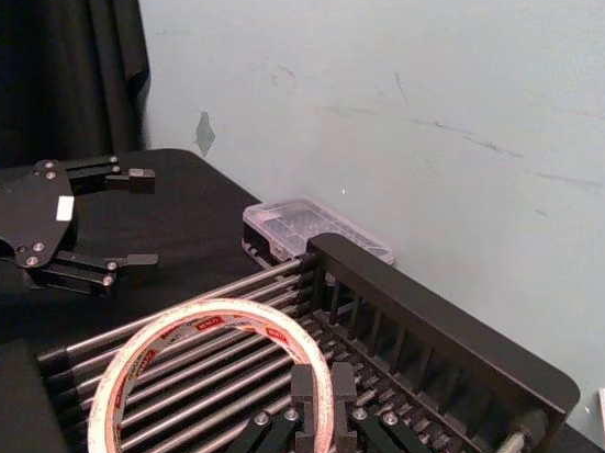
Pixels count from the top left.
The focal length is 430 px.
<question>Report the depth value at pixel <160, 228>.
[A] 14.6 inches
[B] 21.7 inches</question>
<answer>[B] 21.7 inches</answer>
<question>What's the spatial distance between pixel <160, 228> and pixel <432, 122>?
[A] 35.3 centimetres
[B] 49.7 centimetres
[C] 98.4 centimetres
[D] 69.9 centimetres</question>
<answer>[A] 35.3 centimetres</answer>
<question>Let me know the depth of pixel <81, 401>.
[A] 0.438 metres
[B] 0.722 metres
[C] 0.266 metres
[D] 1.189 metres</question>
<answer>[C] 0.266 metres</answer>
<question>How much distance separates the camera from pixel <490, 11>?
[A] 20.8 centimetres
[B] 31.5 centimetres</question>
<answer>[B] 31.5 centimetres</answer>
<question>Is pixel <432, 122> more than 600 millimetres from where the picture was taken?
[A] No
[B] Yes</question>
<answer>[A] No</answer>
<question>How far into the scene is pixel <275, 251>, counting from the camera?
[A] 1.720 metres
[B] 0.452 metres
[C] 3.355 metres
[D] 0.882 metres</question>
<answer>[B] 0.452 metres</answer>
